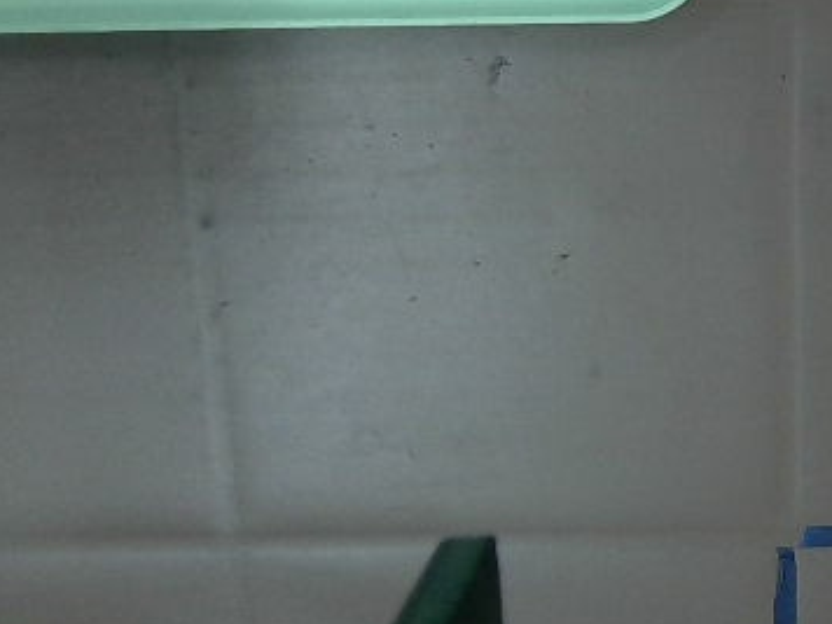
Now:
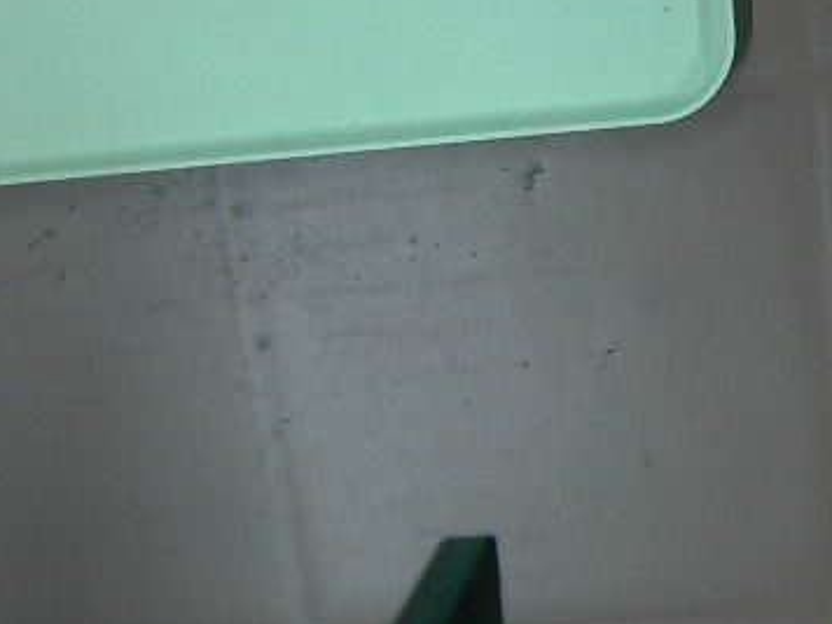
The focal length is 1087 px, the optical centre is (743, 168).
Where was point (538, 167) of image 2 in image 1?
[503, 59]
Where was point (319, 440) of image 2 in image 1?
[257, 326]
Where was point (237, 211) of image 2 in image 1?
[188, 81]
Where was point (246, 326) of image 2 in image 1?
[190, 202]
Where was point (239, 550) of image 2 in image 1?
[168, 434]
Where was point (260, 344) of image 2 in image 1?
[203, 222]
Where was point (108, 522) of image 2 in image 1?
[34, 395]
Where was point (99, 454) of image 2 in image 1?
[29, 324]
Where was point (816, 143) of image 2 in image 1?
[790, 57]
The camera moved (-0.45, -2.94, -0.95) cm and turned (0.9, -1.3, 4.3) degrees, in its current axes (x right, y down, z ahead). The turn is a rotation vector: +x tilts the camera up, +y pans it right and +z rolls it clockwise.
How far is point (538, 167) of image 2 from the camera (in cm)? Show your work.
In image 1: (503, 59)
Lens distortion: small
Without the rotation = (503, 59) rotated by (-0.9, 1.3, -4.3) degrees = (522, 94)
Disparity in y = 94 - 167 = -73 px
Pixels from centre = 94 - 168 = -74 px
Depth = (focal length * move down - pixels from centre * move ahead) / disparity = (1087 * (-2.94) - (-74) * (-0.95)) / (-73) = (-3195.78 - 70.3) / (-73) = -3266.08 / (-73) = 44.7 cm
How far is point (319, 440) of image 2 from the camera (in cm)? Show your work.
In image 1: (257, 326)
Lens distortion: small
Without the rotation = (257, 326) rotated by (-0.9, 1.3, -4.3) degrees = (299, 377)
Disparity in y = 377 - 440 = -63 px
Pixels from centre = 377 - 168 = 209 px
Depth = (focal length * move down - pixels from centre * move ahead) / disparity = (1087 * (-2.94) - 209 * (-0.95)) / (-63) = (-3195.78 - (-198.55)) / (-63) = -2997.23 / (-63) = 47.6 cm
